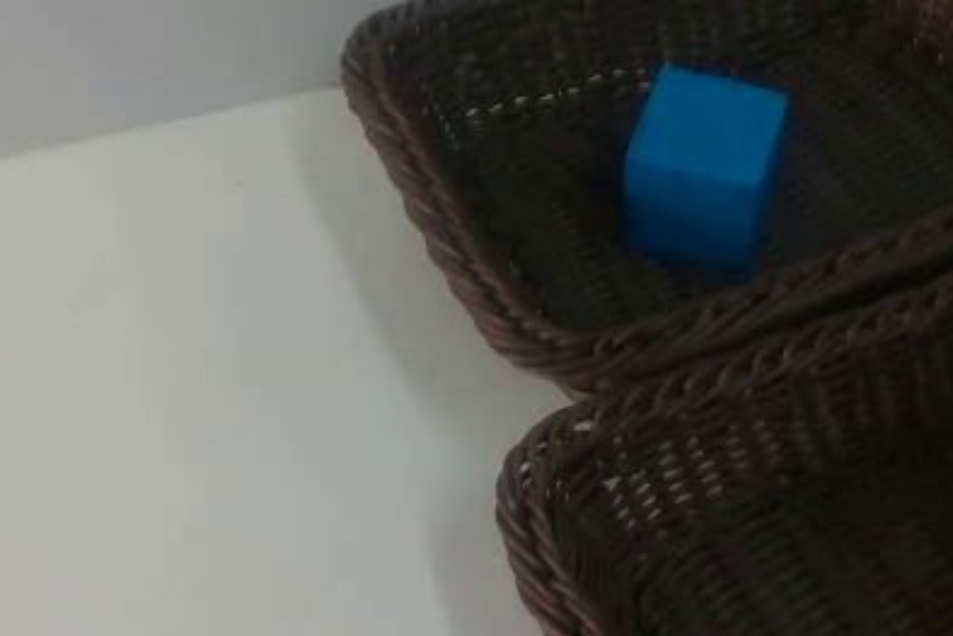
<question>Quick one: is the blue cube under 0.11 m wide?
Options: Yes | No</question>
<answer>Yes</answer>
